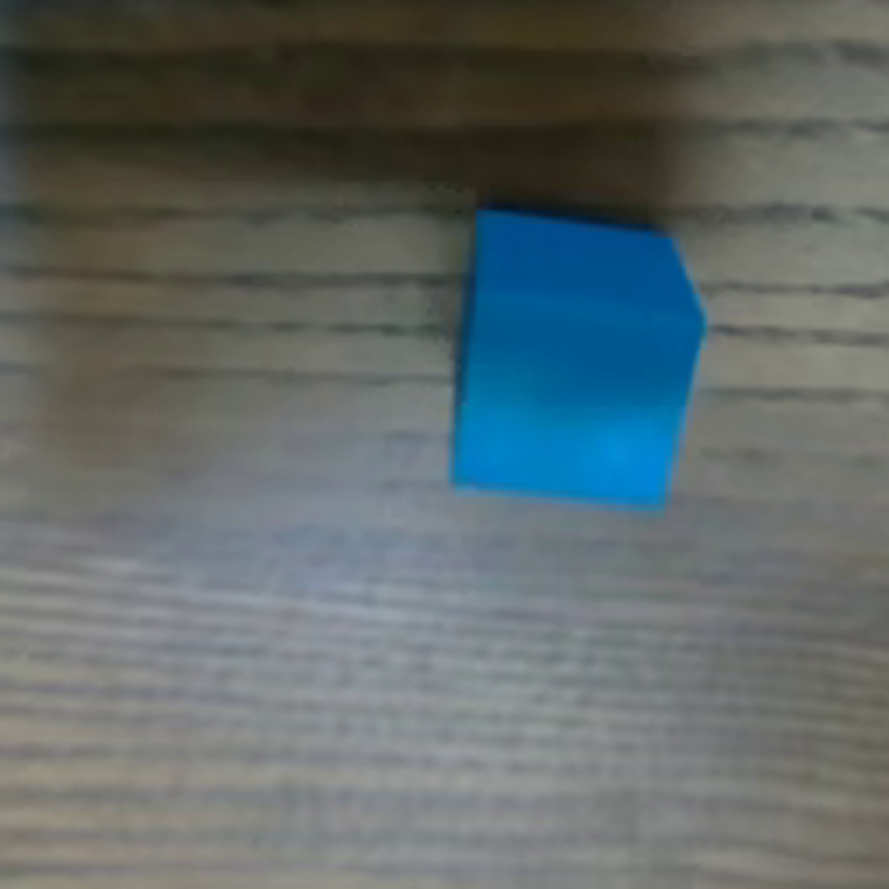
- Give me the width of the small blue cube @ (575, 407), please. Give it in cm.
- Approximately 2.7 cm
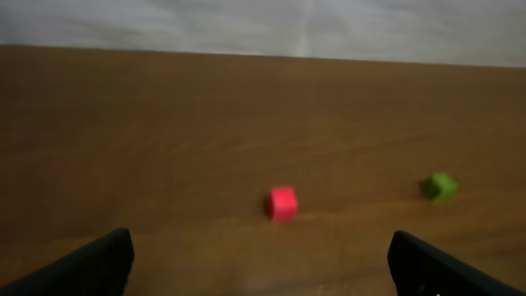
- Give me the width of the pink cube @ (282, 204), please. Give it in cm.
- Approximately 3.0 cm
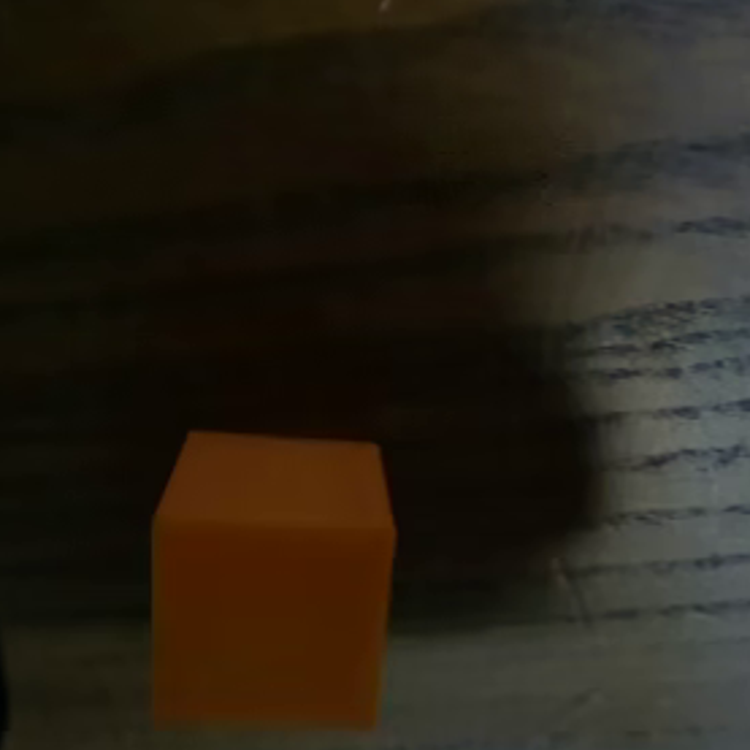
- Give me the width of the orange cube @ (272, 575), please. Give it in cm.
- Approximately 2.5 cm
